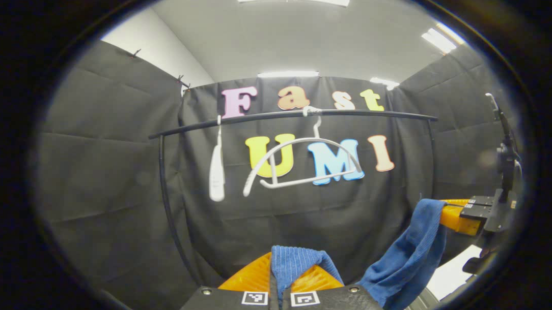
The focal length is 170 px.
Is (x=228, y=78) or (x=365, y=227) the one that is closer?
(x=365, y=227)

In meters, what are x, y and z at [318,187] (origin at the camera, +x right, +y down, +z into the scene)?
(0.255, 0.220, 0.943)

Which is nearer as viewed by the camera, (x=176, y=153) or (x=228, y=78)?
(x=176, y=153)

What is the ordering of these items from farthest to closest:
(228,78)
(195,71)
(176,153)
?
(228,78) → (195,71) → (176,153)

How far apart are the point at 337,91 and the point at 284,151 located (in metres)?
0.731

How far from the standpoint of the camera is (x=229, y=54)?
190.1 centimetres

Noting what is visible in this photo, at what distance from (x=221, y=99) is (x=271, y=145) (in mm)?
591

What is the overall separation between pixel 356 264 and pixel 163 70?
7.545 ft

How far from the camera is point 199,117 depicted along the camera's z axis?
1.137 metres

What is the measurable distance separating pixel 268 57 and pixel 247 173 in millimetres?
2082

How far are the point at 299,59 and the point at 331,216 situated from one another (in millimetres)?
2380

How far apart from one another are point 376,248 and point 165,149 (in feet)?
5.700

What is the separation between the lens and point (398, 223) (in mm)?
867

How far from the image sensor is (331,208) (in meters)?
0.912

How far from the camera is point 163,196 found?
1.354 ft

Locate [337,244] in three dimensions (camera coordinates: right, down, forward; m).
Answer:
(0.407, 0.659, 0.860)

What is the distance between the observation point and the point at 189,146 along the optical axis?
1050 millimetres

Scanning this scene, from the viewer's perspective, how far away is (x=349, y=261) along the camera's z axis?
33.42 inches

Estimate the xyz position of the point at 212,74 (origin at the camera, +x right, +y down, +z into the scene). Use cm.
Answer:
(-110.3, -161.2, 237.2)

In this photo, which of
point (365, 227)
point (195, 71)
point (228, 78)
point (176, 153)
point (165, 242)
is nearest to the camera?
point (165, 242)

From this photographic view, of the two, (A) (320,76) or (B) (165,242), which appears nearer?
(B) (165,242)

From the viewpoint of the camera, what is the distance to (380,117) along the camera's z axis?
41.57 inches

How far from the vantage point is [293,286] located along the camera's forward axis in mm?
71
